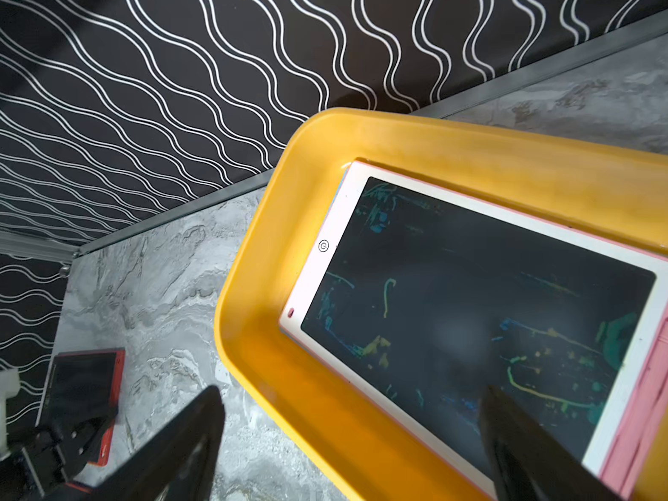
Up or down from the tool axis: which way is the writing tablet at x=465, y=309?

down

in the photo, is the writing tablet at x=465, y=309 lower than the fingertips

no

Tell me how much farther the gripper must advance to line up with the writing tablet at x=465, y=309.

about 0.123 m

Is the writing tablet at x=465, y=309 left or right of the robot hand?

right

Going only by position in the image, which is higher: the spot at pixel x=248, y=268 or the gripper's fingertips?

the spot at pixel x=248, y=268

